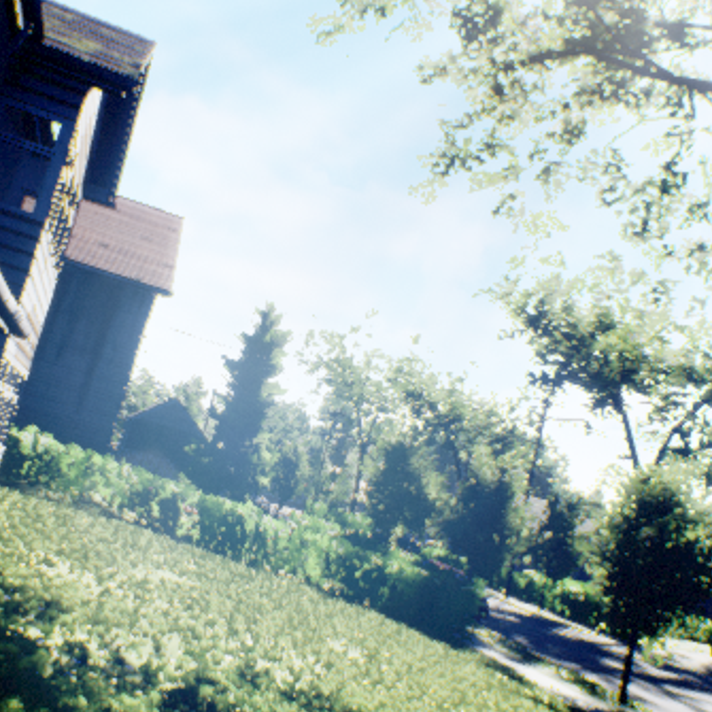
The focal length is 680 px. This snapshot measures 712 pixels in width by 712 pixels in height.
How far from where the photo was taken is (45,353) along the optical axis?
2091 cm

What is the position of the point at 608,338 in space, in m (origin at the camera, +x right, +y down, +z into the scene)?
(14.16, -0.87, 41.64)

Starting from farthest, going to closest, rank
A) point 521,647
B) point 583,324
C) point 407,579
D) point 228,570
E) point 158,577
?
point 583,324 → point 521,647 → point 407,579 → point 228,570 → point 158,577

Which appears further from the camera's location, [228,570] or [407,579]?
[407,579]

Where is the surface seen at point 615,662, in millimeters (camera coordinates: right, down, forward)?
(9401, 11400, 26453)

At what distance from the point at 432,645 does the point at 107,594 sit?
1070 cm

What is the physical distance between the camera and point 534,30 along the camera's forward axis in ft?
48.3

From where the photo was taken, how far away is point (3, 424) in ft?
37.6

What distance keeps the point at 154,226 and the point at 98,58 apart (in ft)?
56.3

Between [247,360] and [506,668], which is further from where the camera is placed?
[247,360]

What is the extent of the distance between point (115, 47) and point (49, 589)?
8425 mm

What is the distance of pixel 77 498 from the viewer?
1740 cm

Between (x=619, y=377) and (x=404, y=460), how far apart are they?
623 inches

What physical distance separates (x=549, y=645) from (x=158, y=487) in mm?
16376

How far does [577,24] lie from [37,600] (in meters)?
16.1

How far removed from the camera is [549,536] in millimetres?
38501

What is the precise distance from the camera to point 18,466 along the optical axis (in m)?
16.7

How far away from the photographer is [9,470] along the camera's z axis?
16654mm

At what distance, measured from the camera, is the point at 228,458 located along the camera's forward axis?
44.6 meters

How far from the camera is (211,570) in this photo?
14179mm

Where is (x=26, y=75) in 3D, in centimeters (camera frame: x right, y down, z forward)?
(-480, -407, 945)

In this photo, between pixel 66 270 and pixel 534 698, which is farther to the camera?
pixel 66 270

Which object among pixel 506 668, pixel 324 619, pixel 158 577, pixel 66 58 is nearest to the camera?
pixel 66 58
